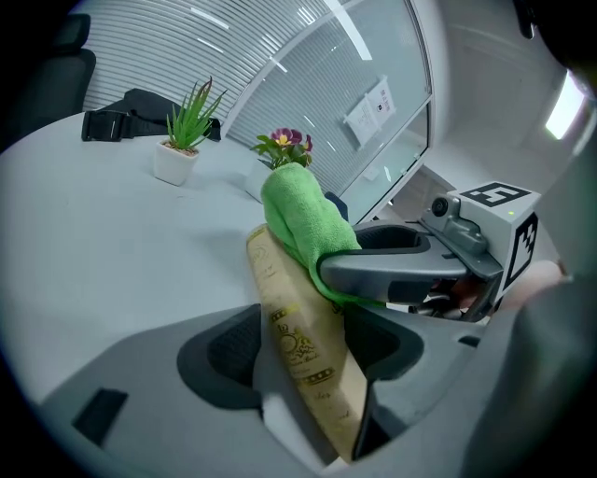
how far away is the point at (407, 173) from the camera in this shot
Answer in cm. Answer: Measured from the camera, the point at (407, 173) is 146.5 cm away.
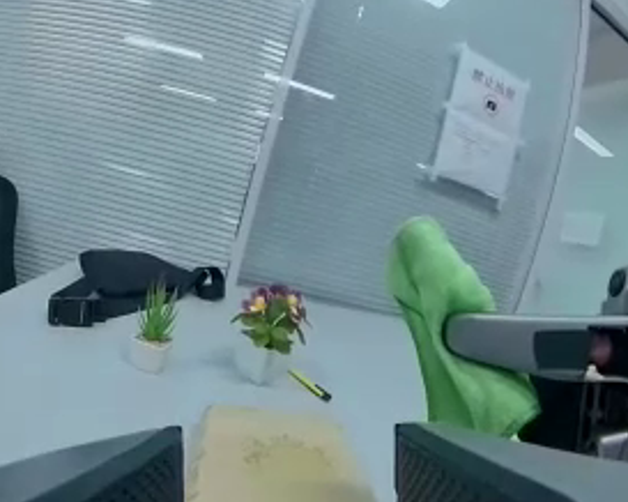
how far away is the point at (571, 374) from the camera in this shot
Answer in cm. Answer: Measured from the camera, the point at (571, 374) is 14.4 cm away.
